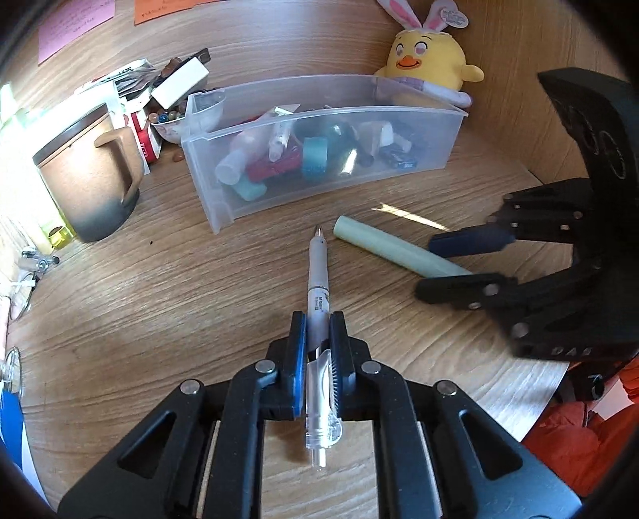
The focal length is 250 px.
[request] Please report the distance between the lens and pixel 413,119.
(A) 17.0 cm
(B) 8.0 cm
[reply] (A) 17.0 cm
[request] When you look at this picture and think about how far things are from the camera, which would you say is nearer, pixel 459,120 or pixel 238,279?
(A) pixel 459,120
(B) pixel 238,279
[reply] (B) pixel 238,279
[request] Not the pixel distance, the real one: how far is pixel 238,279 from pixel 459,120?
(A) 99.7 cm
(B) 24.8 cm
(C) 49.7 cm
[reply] (B) 24.8 cm
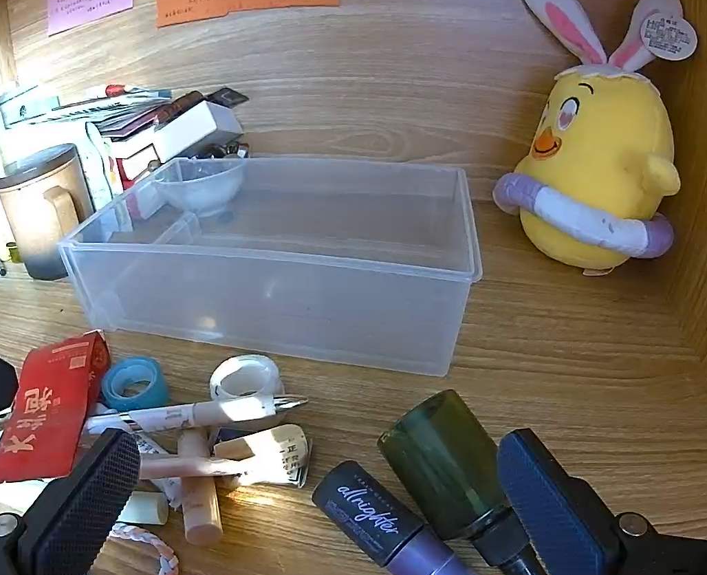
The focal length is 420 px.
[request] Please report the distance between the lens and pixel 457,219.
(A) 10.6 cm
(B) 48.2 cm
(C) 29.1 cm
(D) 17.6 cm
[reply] (C) 29.1 cm
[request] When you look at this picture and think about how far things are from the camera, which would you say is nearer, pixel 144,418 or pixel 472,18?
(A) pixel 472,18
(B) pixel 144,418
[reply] (B) pixel 144,418
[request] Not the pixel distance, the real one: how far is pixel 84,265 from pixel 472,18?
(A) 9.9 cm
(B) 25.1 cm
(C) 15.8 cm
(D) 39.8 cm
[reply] (D) 39.8 cm
